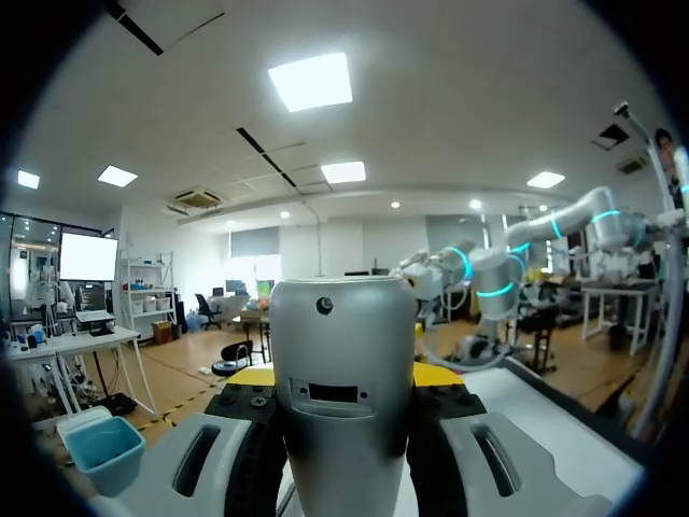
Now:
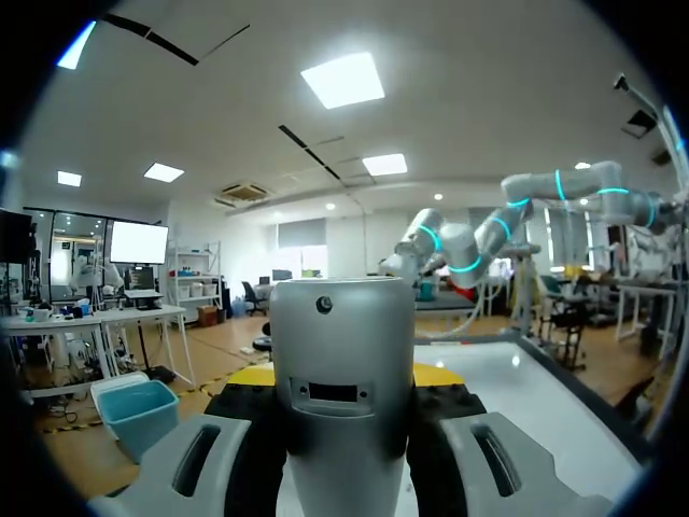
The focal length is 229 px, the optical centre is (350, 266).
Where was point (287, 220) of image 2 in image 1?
[241, 228]
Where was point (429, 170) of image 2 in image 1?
[388, 179]
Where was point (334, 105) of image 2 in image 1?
[298, 107]
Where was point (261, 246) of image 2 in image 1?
[213, 255]
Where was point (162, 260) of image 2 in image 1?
[112, 276]
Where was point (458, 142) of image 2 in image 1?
[421, 151]
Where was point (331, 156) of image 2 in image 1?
[288, 162]
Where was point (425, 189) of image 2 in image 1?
[383, 197]
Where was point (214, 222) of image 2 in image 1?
[166, 231]
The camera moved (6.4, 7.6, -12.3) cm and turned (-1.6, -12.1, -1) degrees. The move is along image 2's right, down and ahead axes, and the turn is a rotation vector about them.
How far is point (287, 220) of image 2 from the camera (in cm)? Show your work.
Same point in image 1: (241, 228)
Lens distortion: too large to triangulate
Depth by eye ≈ 569.2 cm
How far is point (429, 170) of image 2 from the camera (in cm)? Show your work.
Same point in image 1: (388, 179)
Lens distortion: too large to triangulate
Depth by eye ≈ 336.6 cm
